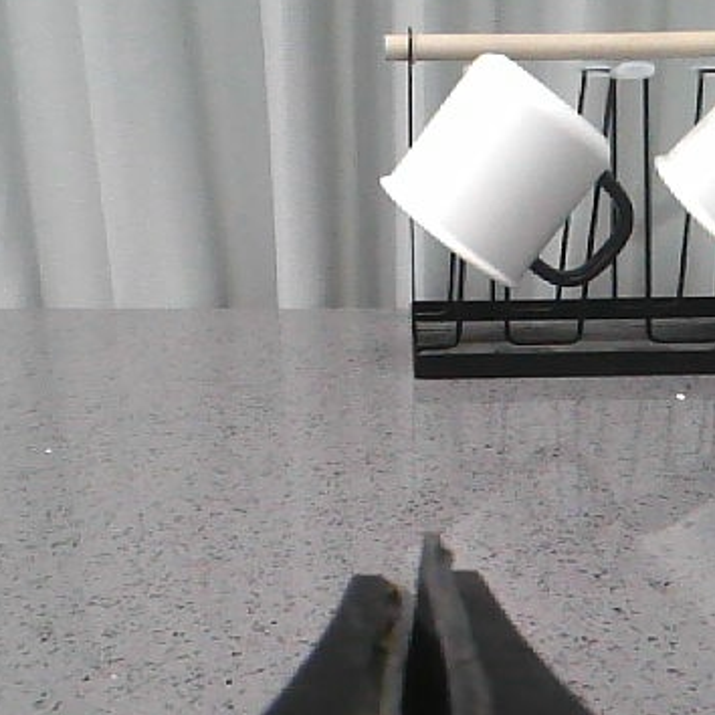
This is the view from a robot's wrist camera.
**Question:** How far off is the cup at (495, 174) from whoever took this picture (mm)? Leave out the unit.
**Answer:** 485

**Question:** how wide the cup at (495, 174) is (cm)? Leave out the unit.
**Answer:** 8.6

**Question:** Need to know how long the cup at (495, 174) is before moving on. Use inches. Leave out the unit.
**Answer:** 4.8

